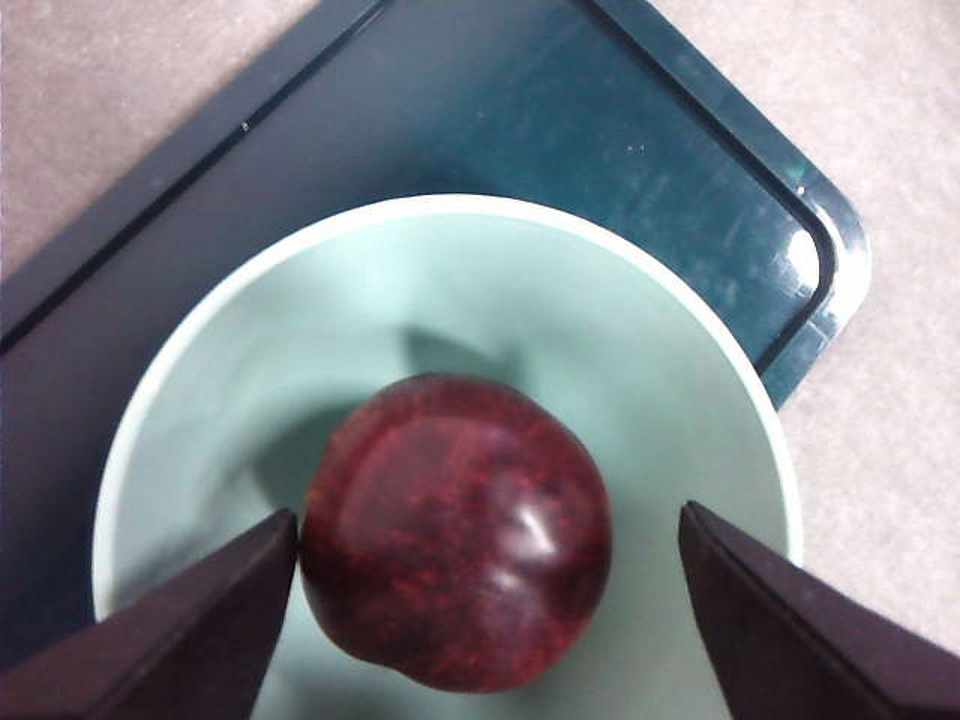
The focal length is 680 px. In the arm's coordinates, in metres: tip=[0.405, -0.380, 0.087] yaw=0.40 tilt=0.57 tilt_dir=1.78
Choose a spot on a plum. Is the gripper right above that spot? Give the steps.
Plum: at (488, 515)
Going straight down, the gripper lands at: (496, 524)
Offset right in the image ≈ -0.004 m
Offset up in the image ≈ 0.002 m
Image right, in the arm's axes = (cos(yaw), sin(yaw)) = (cos(0.40), sin(0.40)) = (0.921, 0.389)
Image up, in the arm's axes = (-sin(yaw), cos(yaw)) = (-0.389, 0.921)
Move = offset right × image right + offset up × image up = -0.004 × (0.921, 0.389) + 0.002 × (-0.389, 0.921) = (-0.004, 0.000) m
Goal = tip + move = (0.405, -0.380) + (-0.004, 0.000) = (0.401, -0.380) m
Distance to move = √((-0.004)² + 0.000²) = 0.004 m
Lined up (within 0.02 m)? 0.004 < 0.02, so yes
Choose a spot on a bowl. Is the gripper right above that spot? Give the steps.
Bowl: at (675, 345)
Going straight down, the gripper lands at: (496, 524)
Offset right in the image ≈ 0.036 m
Offset up in the image ≈ 0.035 m
Image right, in the arm's axes = (cos(yaw), sin(yaw)) = (cos(0.40), sin(0.40)) = (0.921, 0.389)
Image up, in the arm's axes = (-sin(yaw), cos(yaw)) = (-0.389, 0.921)
Move = offset right × image right + offset up × image up = 0.036 × (0.921, 0.389) + 0.035 × (-0.389, 0.921) = (0.020, 0.046) m
Goal = tip + move = (0.405, -0.380) + (0.020, 0.046) = (0.425, -0.334) m
Distance to move = √(0.020² + 0.046²) = 0.050 m
Lined up (within 0.02 m)? 0.050 ≥ 0.02, so no
